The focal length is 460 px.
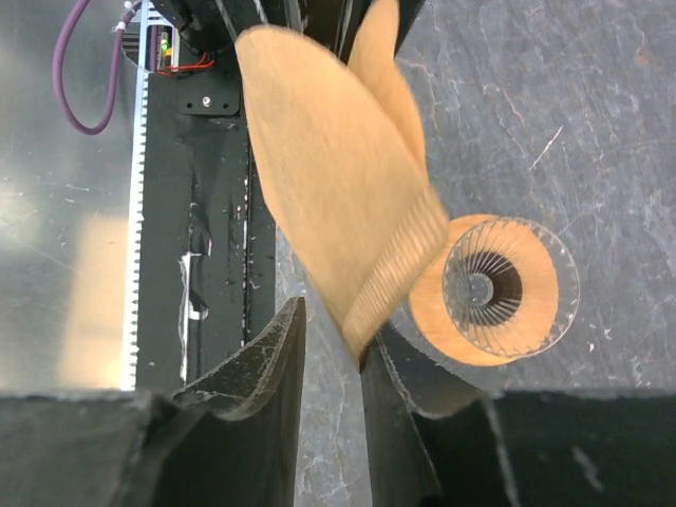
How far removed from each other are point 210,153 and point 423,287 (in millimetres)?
292

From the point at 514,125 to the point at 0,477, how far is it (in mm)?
574

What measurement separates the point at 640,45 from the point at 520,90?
165mm

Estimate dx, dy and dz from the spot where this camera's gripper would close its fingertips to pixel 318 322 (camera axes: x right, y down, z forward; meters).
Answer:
(-0.019, 0.057, 0.345)

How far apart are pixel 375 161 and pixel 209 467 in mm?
73

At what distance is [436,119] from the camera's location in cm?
52.6

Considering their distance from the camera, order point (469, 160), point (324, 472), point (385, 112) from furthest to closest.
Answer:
point (469, 160) > point (324, 472) > point (385, 112)

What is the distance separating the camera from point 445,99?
529 millimetres

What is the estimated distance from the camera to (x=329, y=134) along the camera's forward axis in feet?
0.354

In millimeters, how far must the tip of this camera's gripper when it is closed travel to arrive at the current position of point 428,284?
216

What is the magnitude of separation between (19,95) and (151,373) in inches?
13.52

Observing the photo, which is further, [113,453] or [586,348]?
[586,348]

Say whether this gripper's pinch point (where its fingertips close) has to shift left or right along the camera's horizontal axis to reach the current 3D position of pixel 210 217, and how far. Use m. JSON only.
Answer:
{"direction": "left", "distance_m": 0.137}

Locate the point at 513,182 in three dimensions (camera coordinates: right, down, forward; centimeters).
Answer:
(20.2, -8.2, 52.2)

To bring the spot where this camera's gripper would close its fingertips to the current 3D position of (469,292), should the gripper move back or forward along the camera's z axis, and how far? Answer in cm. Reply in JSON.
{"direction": "forward", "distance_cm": 21.9}

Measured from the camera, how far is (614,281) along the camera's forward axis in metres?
0.514

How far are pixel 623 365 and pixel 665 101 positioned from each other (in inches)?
12.56

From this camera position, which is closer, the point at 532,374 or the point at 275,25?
the point at 275,25

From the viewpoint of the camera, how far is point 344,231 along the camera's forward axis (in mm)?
116

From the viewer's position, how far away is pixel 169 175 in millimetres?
500

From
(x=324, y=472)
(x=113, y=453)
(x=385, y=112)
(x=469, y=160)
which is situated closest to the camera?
(x=113, y=453)

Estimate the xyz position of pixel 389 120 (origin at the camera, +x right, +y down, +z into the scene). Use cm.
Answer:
(1.2, -3.0, 10.2)

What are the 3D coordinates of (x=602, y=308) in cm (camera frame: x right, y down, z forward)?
(29.8, 6.3, 51.0)

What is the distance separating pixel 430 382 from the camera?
0.081 metres

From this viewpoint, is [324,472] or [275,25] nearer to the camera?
[275,25]

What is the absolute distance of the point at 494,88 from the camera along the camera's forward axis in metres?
0.534

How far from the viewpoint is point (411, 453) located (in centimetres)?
5.8
